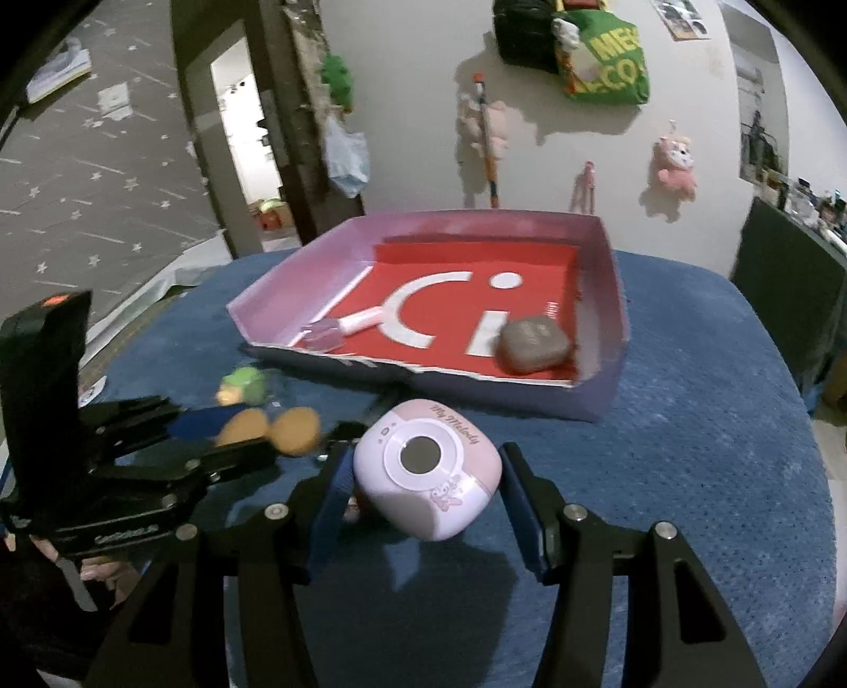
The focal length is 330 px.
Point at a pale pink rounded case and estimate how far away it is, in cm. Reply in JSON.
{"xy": [424, 464], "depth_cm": 10.3}
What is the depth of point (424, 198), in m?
1.359
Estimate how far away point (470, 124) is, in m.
0.980
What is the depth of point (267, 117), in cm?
58.2
